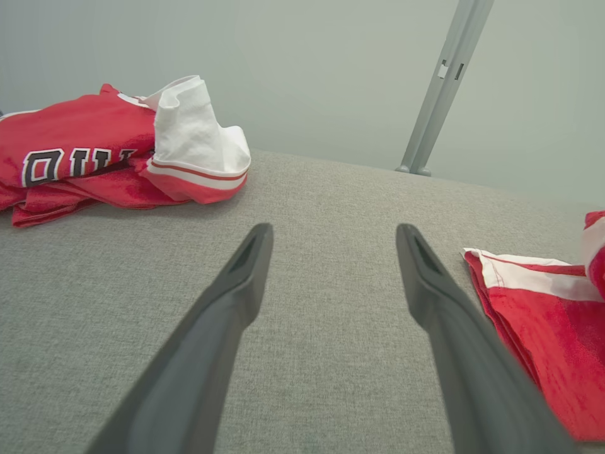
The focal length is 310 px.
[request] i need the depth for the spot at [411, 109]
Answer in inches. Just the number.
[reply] 27.1
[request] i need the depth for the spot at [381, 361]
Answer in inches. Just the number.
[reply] 8.2
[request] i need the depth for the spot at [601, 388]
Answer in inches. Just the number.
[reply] 7.5
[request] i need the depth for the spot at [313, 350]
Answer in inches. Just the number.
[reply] 8.2
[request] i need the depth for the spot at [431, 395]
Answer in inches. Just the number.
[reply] 7.6
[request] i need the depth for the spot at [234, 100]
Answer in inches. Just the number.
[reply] 27.0
